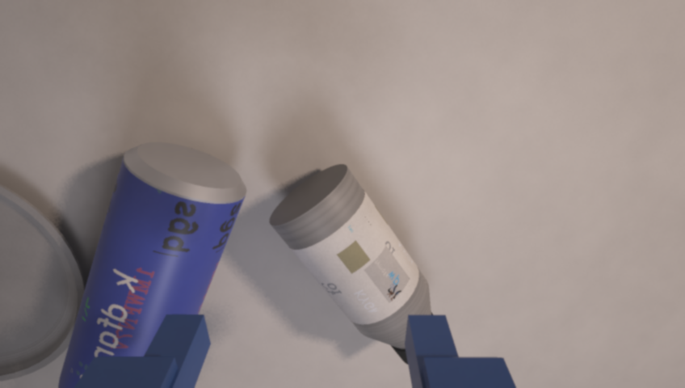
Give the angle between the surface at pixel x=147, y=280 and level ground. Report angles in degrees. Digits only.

5

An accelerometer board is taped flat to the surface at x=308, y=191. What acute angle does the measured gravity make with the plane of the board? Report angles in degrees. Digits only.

0

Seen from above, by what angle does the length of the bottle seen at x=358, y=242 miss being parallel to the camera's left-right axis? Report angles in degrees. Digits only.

56

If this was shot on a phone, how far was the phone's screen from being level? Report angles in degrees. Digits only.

20

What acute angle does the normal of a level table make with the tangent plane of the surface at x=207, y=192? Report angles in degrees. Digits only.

37

